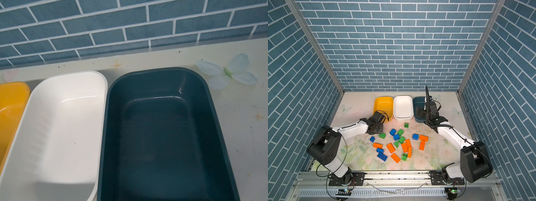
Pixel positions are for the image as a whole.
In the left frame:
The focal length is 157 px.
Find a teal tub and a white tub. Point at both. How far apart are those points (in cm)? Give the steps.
Teal tub: pixel (163, 143), depth ≈ 28.1 cm
White tub: pixel (56, 143), depth ≈ 32.5 cm
Offset in the image plane ≈ 21.2 cm
Depth offset = 32.5 - 28.1 = 4.4 cm
Total distance = √(offset in the image plane² + depth offset²) = √(21.2² + 4.4²) = 21.7 cm
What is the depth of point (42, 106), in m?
0.33
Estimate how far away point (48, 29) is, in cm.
41.6
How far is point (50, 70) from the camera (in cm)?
44.8
